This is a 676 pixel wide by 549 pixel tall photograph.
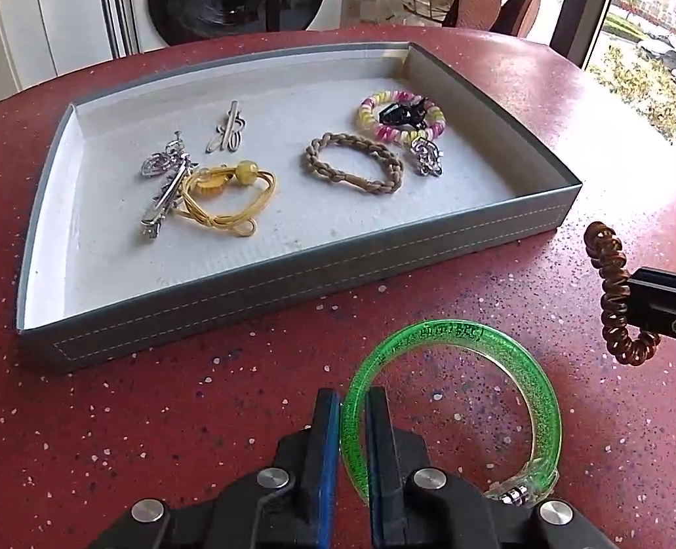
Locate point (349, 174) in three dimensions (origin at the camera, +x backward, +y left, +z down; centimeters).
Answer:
(-22.5, -0.6, -5.7)

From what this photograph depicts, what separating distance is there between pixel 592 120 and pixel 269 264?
0.381 metres

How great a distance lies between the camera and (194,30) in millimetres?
957

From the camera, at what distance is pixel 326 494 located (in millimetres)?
72

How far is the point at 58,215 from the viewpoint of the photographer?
194 millimetres

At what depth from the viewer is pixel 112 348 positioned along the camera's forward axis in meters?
0.152

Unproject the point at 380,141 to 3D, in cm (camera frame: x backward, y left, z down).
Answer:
(-26.0, -2.8, -8.9)

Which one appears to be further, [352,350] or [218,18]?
[218,18]

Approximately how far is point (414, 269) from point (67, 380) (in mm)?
175

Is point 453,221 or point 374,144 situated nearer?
point 453,221

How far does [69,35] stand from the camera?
2.638 ft

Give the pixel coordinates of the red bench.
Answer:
(21, 470)

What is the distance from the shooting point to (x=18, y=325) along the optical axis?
0.405ft

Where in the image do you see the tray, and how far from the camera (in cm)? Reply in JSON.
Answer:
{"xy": [284, 267], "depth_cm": 15.5}

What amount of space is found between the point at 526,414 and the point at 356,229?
12.3 cm

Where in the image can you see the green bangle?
(536,398)

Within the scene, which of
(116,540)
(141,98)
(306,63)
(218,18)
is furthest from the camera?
(218,18)

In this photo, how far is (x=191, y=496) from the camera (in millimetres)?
128

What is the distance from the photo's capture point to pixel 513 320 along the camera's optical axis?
0.184 meters

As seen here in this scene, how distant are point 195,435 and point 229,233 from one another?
0.103m
